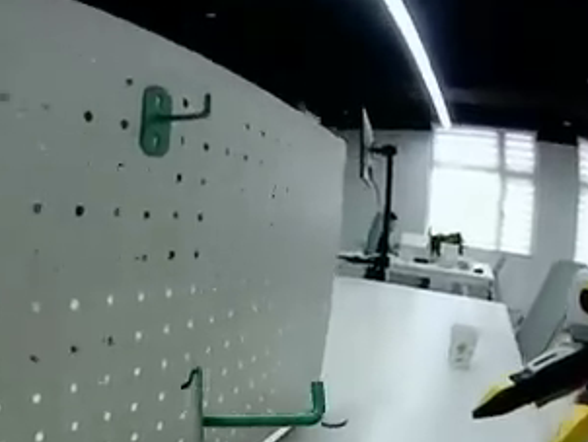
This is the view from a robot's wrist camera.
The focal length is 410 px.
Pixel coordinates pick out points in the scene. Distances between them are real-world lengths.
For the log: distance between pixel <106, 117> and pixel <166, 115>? 44 millimeters.
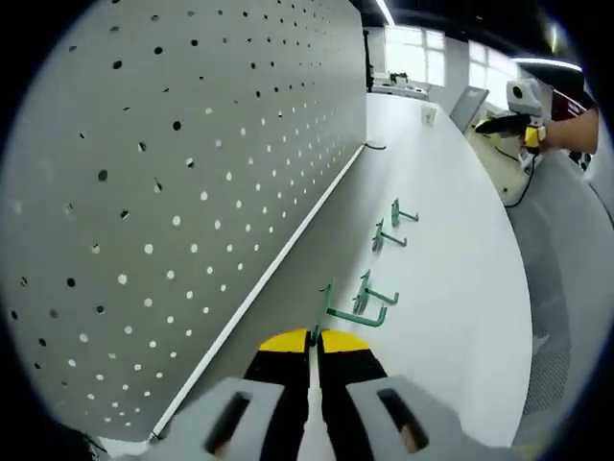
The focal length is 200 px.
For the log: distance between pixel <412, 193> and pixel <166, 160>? 345 millimeters.
